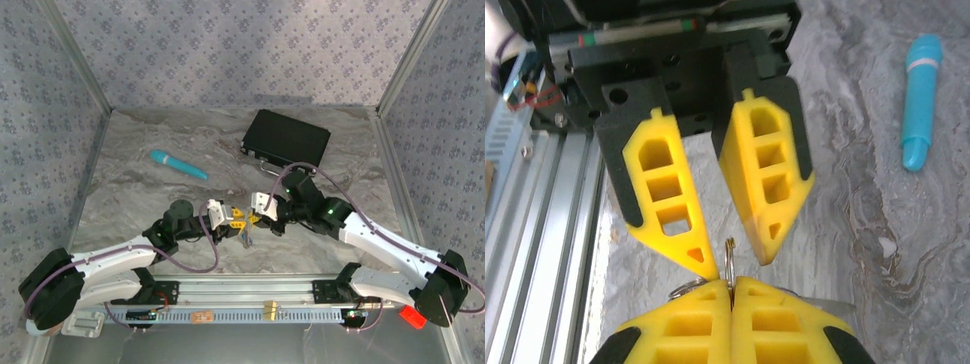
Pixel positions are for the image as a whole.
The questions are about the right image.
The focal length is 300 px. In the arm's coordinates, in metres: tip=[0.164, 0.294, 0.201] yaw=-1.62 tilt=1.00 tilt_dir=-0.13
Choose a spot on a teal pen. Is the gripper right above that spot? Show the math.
Teal pen: at (921, 99)
Going straight down, the gripper lands at: (706, 338)
Error right in the image ≈ 0.266 m
Error up in the image ≈ 0.265 m
Image right, in the arm's axes = (cos(yaw), sin(yaw)) = (cos(-1.62), sin(-1.62)) = (-0.049, -0.999)
Image up, in the arm's axes = (-sin(yaw), cos(yaw)) = (0.999, -0.049)
Move = error right * image right + error up * image up = 0.266 * (-0.049, -0.999) + 0.265 * (0.999, -0.049) = (0.252, -0.279) m
Target = tip + move = (0.164, 0.294) + (0.252, -0.279) = (0.416, 0.015) m
Length of the move = sqrt(0.252^2 + (-0.279)^2) = 0.376 m
Lined up (within 0.02 m)? 0.376 >= 0.02, so no
